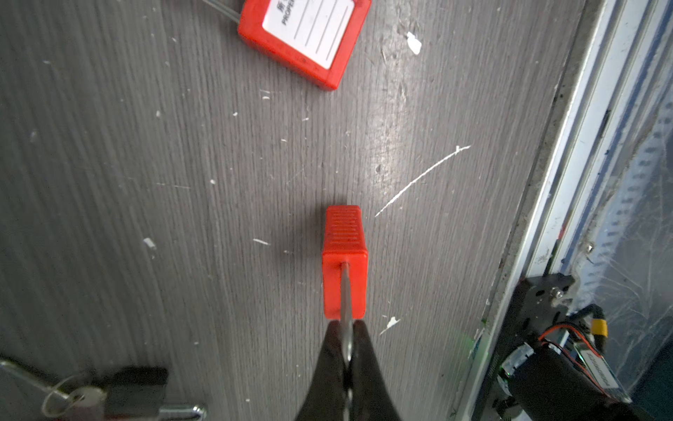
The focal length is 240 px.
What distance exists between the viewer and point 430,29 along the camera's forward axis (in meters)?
0.130

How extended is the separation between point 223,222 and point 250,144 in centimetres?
4.5

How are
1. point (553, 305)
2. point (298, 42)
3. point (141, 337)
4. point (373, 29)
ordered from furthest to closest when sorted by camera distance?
point (553, 305)
point (141, 337)
point (373, 29)
point (298, 42)

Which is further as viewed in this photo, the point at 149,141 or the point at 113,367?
the point at 113,367

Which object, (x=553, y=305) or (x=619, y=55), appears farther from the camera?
(x=553, y=305)

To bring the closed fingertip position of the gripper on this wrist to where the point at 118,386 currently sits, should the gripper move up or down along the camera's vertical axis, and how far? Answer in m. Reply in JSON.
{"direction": "down", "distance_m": 0.054}

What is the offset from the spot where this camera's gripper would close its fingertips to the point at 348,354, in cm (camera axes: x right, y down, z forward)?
(0.2, -0.6, -2.1)

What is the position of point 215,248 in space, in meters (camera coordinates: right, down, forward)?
(-0.077, 0.026, 0.139)

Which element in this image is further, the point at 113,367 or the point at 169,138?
the point at 113,367

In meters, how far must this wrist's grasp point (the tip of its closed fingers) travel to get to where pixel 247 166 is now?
0.093

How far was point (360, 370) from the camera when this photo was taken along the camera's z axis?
68 millimetres

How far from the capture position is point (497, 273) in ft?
0.705

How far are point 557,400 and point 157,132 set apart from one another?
35.4 centimetres

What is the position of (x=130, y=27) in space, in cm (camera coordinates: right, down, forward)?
(-9.1, -6.8, 9.9)

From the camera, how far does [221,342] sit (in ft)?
0.528

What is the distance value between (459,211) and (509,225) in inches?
2.28

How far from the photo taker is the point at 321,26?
0.324 feet

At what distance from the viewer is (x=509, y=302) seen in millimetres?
230

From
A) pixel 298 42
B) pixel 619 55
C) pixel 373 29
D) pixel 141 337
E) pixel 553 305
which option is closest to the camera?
pixel 298 42

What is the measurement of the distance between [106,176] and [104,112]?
28 millimetres

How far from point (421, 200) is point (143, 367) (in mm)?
211

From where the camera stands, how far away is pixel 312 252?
0.156 m

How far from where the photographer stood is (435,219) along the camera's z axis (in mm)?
175

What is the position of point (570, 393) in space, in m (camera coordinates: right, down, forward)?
(0.199, 0.160, 0.209)

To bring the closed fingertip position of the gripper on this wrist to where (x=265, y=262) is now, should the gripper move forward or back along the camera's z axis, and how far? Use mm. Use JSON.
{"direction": "forward", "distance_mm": 55}

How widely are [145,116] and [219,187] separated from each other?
1.70 inches

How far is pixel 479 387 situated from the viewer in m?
0.266
